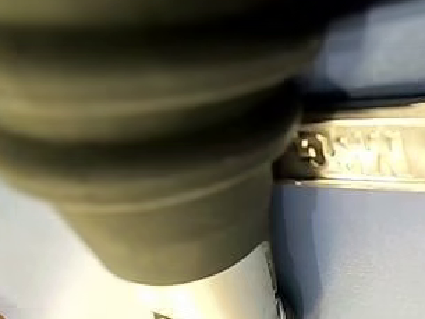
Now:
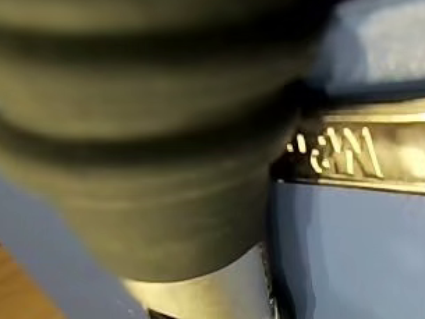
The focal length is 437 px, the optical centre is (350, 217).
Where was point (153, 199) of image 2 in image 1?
on the gripper
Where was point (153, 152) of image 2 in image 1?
on the gripper
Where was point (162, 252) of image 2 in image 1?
on the gripper
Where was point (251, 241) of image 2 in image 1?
on the gripper
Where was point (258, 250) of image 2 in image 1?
on the gripper
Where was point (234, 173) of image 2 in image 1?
on the gripper
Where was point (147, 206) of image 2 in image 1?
on the gripper
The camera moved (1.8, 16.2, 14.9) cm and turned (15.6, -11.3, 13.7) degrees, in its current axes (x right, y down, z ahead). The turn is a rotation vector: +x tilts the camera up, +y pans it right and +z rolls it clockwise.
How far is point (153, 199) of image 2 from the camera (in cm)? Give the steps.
In image 1: it moves with the camera, so can't triangulate
Depth by eye ≈ 6.5 cm
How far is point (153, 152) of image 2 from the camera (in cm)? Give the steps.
In image 1: it moves with the camera, so can't triangulate
Depth by eye ≈ 6.2 cm
